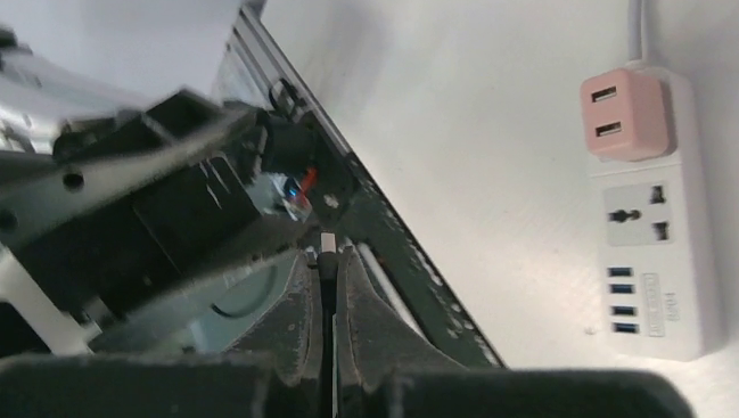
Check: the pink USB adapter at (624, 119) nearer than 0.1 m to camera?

No

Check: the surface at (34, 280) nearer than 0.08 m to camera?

No

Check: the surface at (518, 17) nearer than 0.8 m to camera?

Yes

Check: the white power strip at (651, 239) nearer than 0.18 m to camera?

No

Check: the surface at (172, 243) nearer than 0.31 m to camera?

Yes

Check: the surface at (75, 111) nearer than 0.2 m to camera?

No

